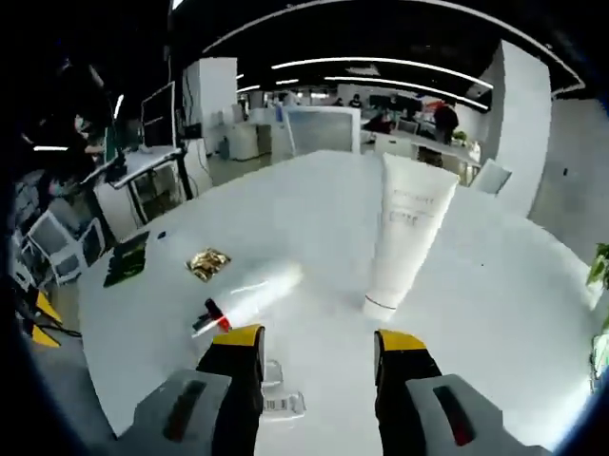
please estimate depth for pixel (237, 239)
Answer: 0.34 m.
So how far is pixel (237, 165) from the upright tube at (406, 233)?
Answer: 3.54 m.
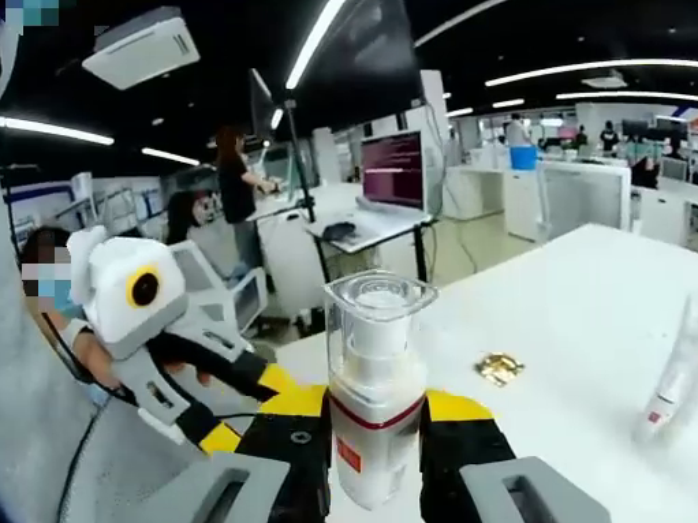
please estimate depth for pixel (340, 79)
Answer: 0.82 m.
So how far is pixel (340, 79) from the white pump bottle at (376, 414)?
Answer: 0.98 m.
